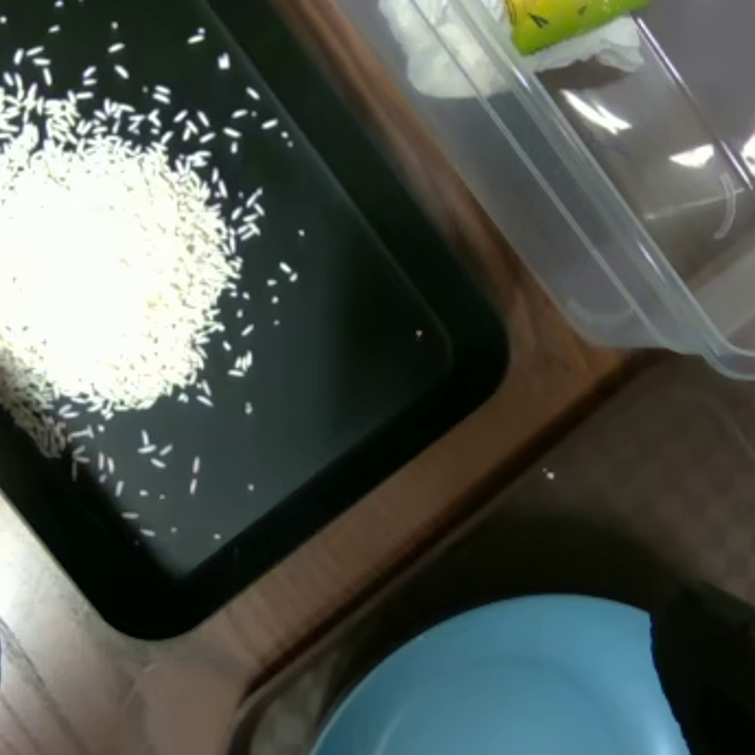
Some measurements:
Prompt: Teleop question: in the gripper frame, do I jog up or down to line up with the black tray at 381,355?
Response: down

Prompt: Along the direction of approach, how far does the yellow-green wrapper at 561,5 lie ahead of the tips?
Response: 24.3 cm

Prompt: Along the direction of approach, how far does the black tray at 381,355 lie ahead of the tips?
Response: 21.0 cm

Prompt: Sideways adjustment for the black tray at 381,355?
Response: 2.7 cm to the right

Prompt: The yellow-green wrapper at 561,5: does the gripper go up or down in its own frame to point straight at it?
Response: up

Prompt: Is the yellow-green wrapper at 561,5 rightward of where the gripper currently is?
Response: yes

